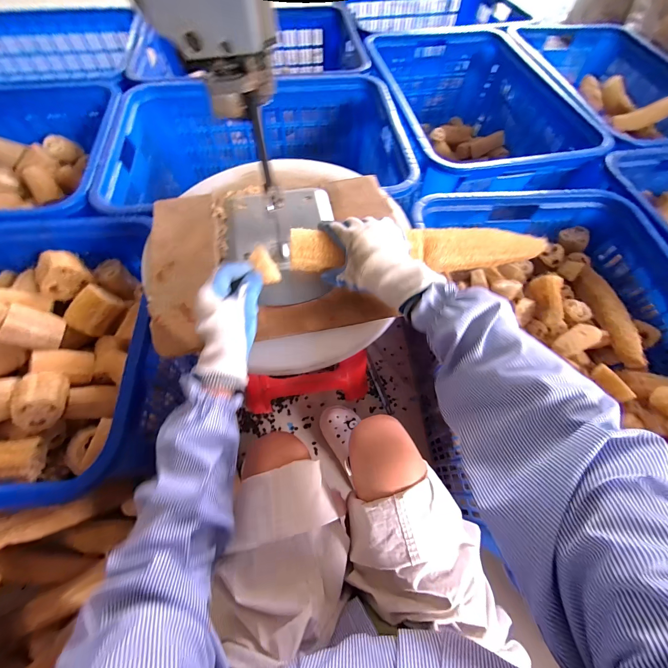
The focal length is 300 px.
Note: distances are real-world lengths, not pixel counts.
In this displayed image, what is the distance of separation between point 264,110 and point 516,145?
1.01 m

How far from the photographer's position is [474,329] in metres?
0.32

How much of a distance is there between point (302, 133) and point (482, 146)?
760 millimetres

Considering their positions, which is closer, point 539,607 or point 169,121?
point 539,607

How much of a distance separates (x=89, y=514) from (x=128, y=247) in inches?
24.62

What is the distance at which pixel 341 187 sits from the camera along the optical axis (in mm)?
576

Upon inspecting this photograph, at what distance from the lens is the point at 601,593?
191 millimetres

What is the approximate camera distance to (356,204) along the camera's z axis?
556 mm

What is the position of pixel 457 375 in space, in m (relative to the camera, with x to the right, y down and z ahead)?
(0.133, 0.044, 0.322)

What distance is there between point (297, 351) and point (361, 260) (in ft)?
0.52

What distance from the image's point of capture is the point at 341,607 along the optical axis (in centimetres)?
36.9

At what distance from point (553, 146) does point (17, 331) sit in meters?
1.64

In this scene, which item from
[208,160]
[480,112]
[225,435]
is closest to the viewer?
[225,435]

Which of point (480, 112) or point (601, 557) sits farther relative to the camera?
point (480, 112)

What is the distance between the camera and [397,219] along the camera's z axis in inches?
21.43

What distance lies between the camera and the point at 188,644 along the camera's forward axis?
23.6 centimetres

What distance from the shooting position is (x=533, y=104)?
1.10 meters

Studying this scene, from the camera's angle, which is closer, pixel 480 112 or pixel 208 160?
pixel 208 160

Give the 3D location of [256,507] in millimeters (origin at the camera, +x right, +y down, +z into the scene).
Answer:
(-93, 210, 361)

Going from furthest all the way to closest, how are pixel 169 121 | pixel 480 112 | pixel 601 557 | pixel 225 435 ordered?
pixel 480 112 > pixel 169 121 > pixel 225 435 > pixel 601 557

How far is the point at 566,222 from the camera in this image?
0.82m

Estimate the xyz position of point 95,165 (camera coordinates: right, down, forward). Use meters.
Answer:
(-0.617, -0.435, 0.771)

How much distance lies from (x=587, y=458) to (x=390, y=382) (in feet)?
2.34
